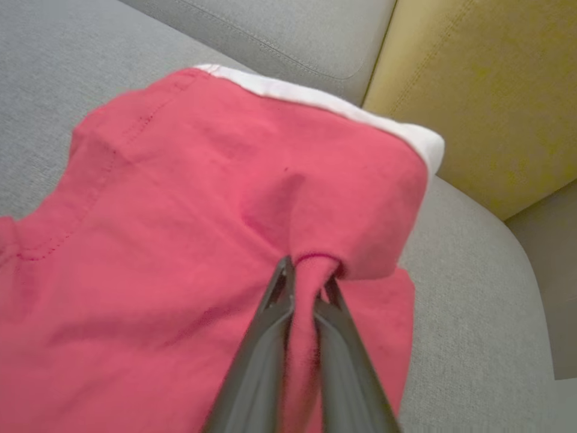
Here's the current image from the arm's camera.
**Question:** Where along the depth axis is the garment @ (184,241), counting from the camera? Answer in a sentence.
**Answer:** Seen from the camera, the garment @ (184,241) lies at a depth of 15.0 cm.

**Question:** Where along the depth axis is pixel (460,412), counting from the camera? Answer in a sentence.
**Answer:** Seen from the camera, pixel (460,412) lies at a depth of 20.4 cm.

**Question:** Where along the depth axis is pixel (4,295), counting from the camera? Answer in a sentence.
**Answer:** Seen from the camera, pixel (4,295) lies at a depth of 13.8 cm.

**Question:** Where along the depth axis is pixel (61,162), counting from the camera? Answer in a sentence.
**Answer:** Seen from the camera, pixel (61,162) lies at a depth of 18.5 cm.

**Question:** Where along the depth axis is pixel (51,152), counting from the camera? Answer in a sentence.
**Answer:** Seen from the camera, pixel (51,152) lies at a depth of 18.7 cm.

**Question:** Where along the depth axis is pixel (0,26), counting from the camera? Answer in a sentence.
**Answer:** Seen from the camera, pixel (0,26) lies at a depth of 22.6 cm.

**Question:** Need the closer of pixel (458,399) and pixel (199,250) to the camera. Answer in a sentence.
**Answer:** Comparing pixel (458,399) with pixel (199,250), the nearer to the camera is pixel (199,250).

